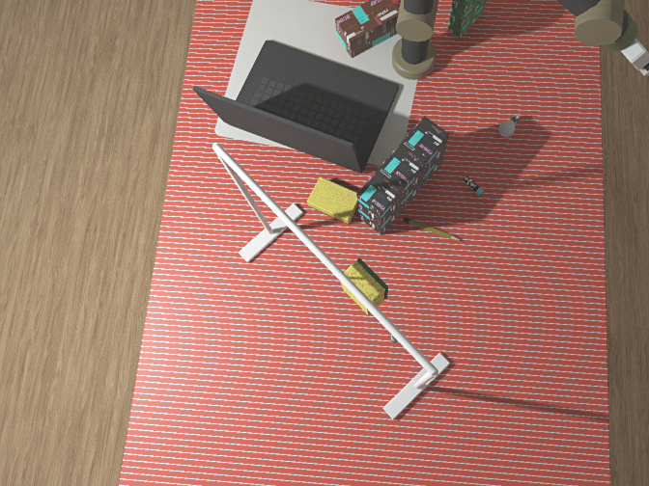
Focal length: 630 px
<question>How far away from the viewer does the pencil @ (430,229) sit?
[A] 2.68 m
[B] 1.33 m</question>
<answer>B</answer>
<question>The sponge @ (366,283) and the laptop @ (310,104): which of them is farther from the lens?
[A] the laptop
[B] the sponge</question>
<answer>A</answer>
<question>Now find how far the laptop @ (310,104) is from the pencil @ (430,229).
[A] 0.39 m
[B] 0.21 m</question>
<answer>A</answer>
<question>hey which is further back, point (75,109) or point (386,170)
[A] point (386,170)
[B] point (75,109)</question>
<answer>B</answer>
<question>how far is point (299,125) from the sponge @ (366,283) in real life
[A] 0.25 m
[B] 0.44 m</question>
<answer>B</answer>
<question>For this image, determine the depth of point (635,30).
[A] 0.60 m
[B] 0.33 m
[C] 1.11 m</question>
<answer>C</answer>
